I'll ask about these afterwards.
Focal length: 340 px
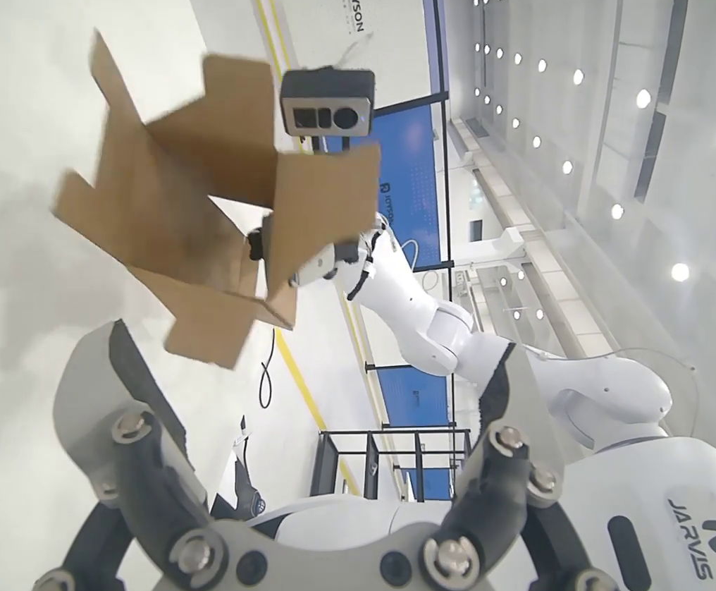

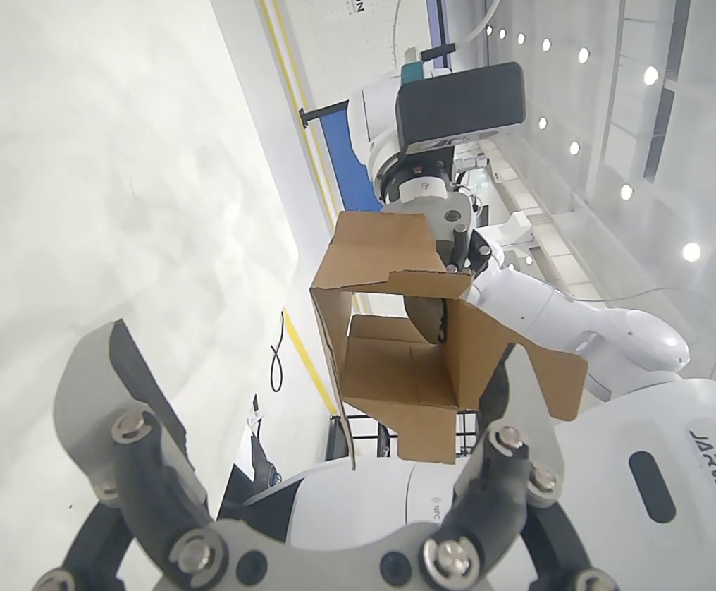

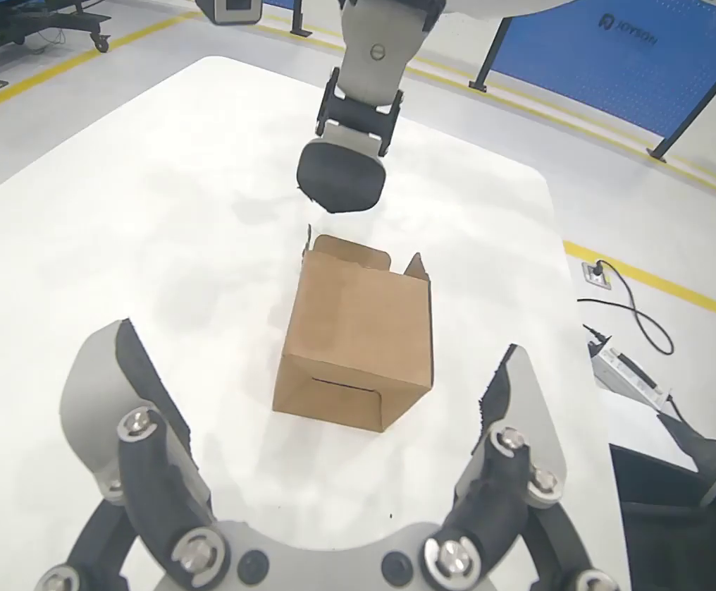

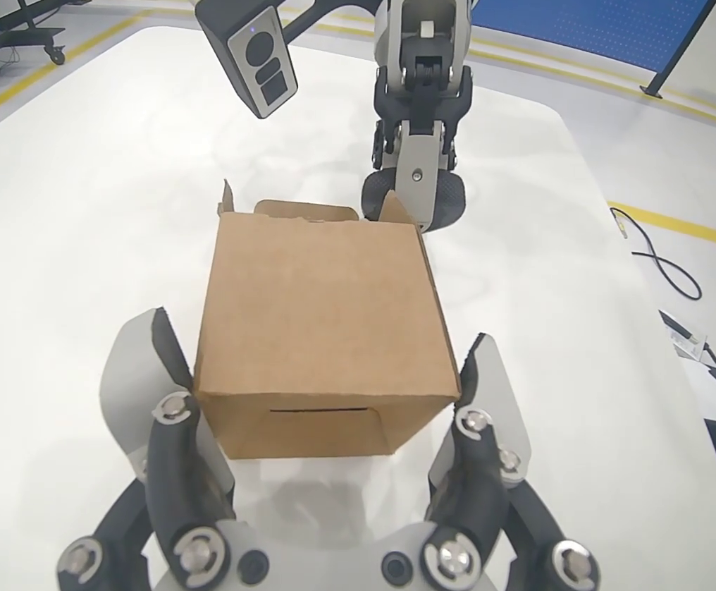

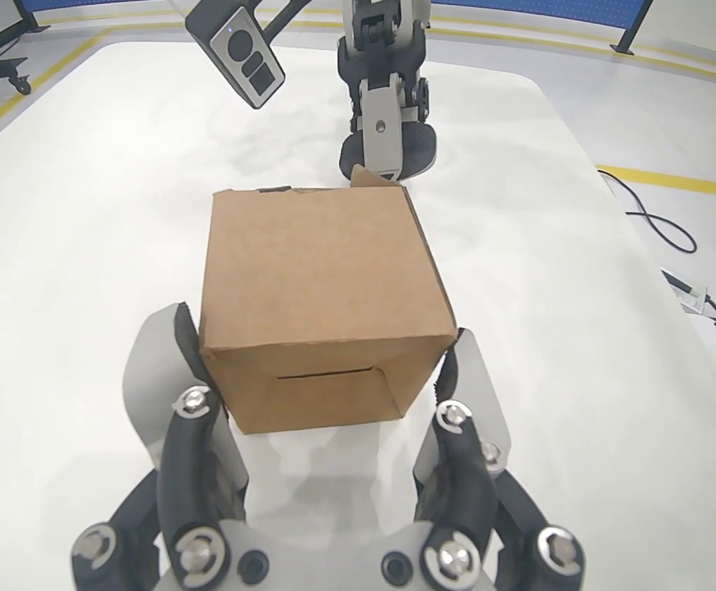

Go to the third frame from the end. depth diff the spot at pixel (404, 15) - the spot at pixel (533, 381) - 0.06 metres.
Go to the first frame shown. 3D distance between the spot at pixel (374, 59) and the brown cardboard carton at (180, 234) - 2.95 metres.
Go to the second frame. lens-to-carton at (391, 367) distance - 0.24 metres.
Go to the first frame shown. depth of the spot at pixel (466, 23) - 5.88 metres.
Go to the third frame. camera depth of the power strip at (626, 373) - 1.10 metres.
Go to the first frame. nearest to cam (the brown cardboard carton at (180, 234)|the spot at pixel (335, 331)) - The brown cardboard carton at (180, 234).
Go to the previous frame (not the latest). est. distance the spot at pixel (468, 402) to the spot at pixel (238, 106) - 0.38 metres.
